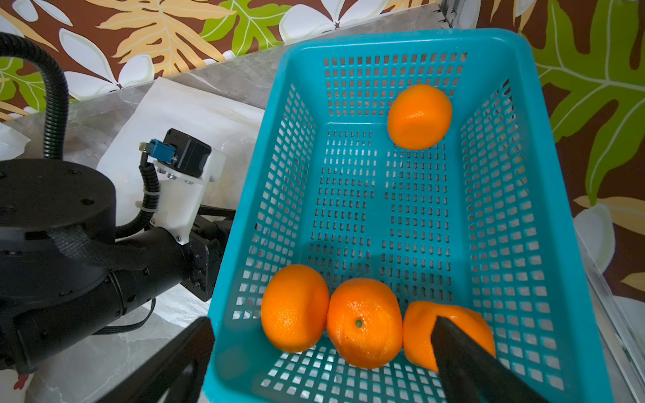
* **Wrist camera up/down from the gripper's centerline toward the orange at x=419, y=331:** down
* **the orange at x=419, y=331 lateral displacement from the jaws (cm; positive means left):** -8.0
* **end effector lateral offset to the teal basket at x=566, y=244 (cm; positive means left):** -16.9
* **the orange at x=419, y=331 approach depth from the gripper tips (cm):** 6.1
